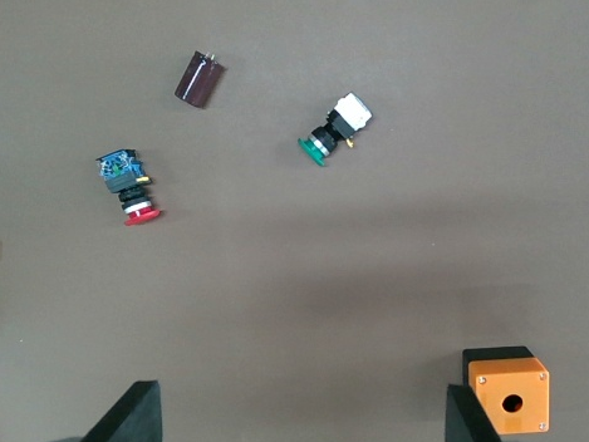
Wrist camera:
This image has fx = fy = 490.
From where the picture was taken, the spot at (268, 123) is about 0.532 m away.
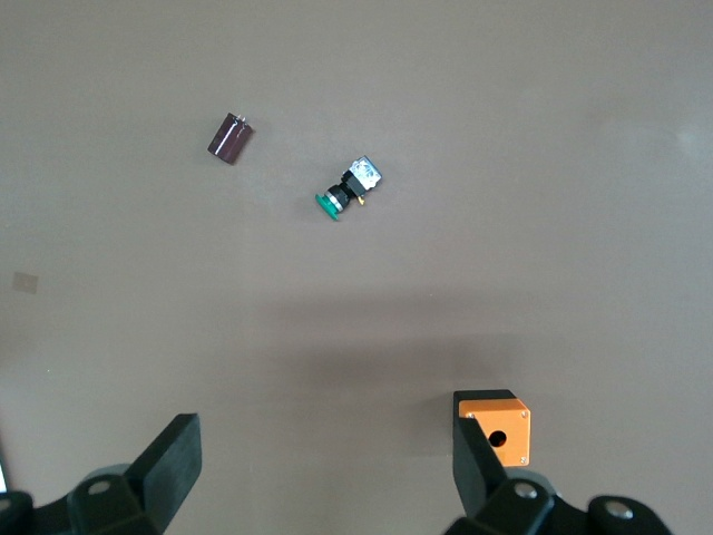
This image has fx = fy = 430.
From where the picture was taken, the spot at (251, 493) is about 0.577 m away.
